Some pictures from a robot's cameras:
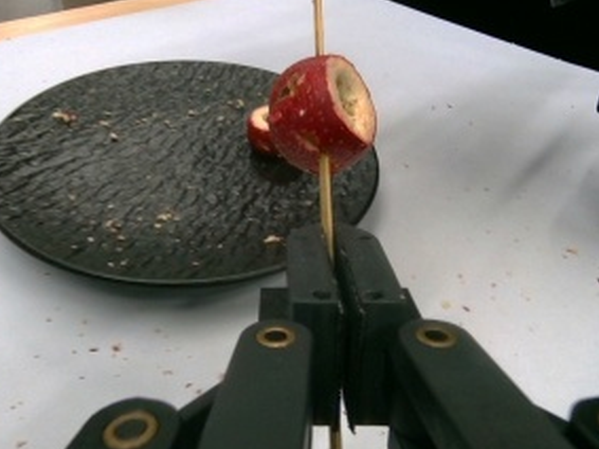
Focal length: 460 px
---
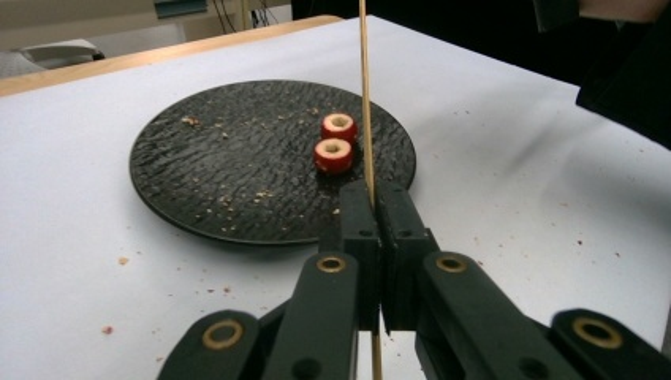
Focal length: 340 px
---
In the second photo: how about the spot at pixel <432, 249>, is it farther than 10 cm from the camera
nope
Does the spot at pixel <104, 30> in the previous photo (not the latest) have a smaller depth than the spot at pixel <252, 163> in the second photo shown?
nope
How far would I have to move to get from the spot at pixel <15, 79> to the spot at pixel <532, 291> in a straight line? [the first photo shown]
approx. 35.9 cm
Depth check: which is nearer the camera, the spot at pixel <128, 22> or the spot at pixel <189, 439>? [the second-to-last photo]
the spot at pixel <189, 439>
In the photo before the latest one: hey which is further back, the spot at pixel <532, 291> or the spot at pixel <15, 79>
the spot at pixel <15, 79>
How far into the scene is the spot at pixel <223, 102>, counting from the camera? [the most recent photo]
approx. 30.8 cm
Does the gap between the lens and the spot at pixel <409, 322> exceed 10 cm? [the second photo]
nope
